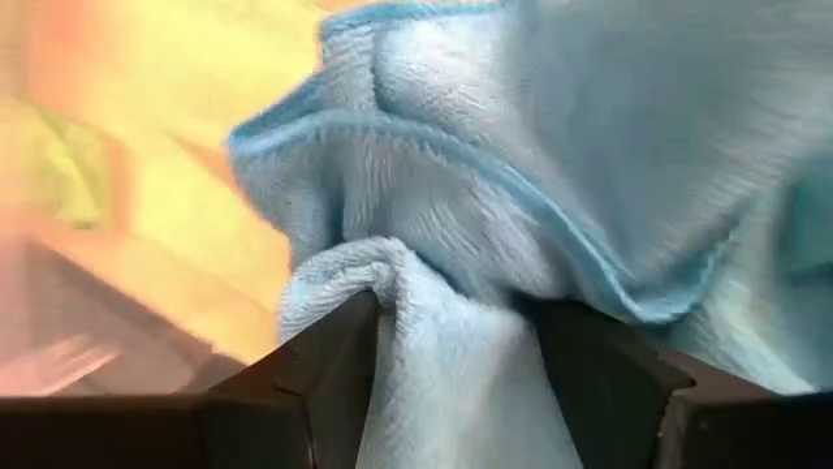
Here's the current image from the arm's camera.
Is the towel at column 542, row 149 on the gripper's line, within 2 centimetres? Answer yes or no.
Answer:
No.
